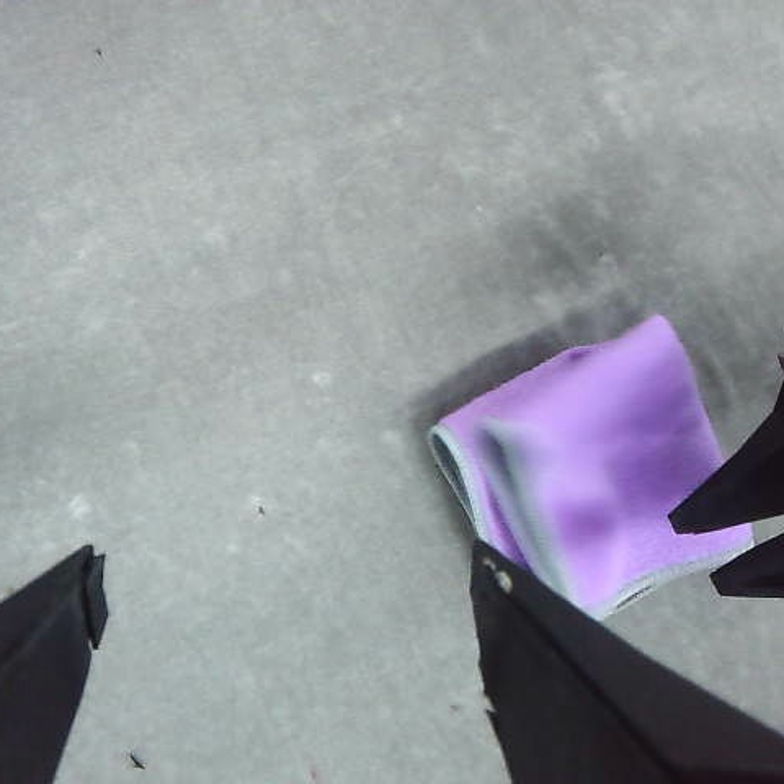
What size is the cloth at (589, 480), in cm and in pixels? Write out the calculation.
Physical size ≈ 13.0 cm
Endpoints: (478, 530), (711, 427)
Apparent size = √((711 - 478)² + (530 - 427)²) = 255 px
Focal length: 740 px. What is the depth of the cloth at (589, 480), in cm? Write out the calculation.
Depth = focal length · physical size / apparent size = 740 · 13.0 / 255 = 37.7 cm
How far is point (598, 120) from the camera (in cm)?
42.9
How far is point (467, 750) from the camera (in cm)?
33.3
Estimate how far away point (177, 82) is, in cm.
38.6
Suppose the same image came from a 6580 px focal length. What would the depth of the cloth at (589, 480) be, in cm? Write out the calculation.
Depth = focal length · physical size / apparent size = 6580 · 13.0 / 255 = 335.5 cm
